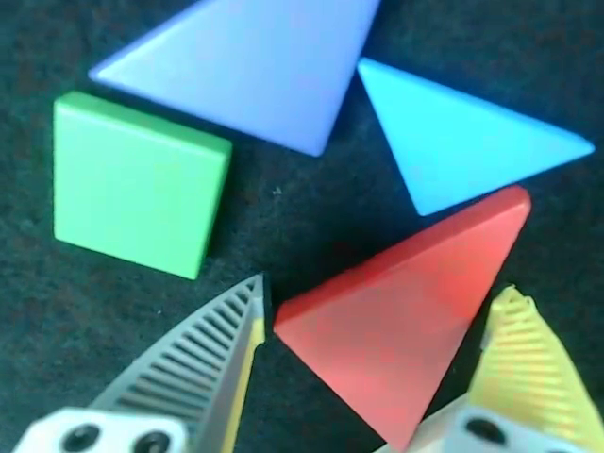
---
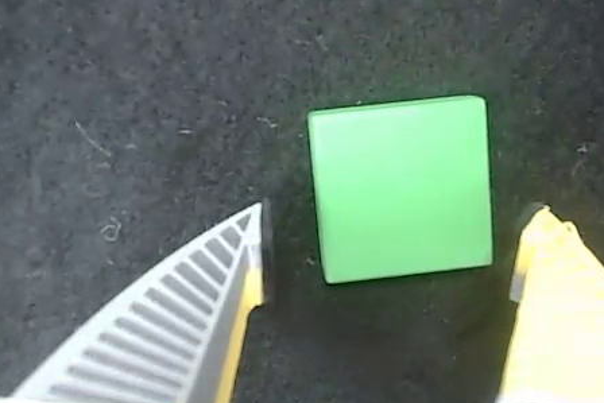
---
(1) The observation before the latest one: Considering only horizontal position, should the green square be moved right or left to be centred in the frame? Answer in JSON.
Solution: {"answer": "right"}
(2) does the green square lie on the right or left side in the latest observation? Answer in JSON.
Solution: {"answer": "right"}
